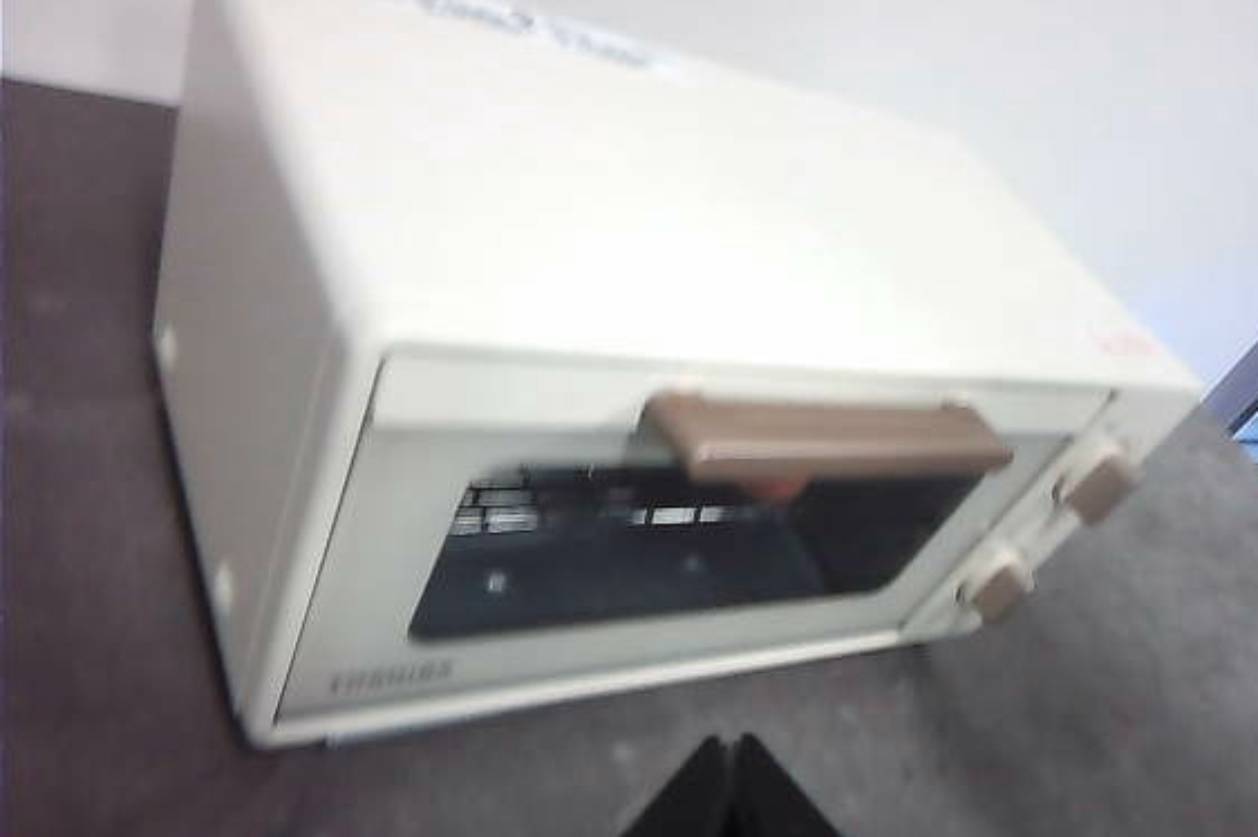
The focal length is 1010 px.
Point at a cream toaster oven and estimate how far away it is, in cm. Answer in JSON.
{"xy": [598, 361], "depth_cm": 25.9}
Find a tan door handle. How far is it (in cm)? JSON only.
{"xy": [724, 439], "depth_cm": 27.3}
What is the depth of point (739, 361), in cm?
28.4
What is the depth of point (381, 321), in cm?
22.6
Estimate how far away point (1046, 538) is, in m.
0.486
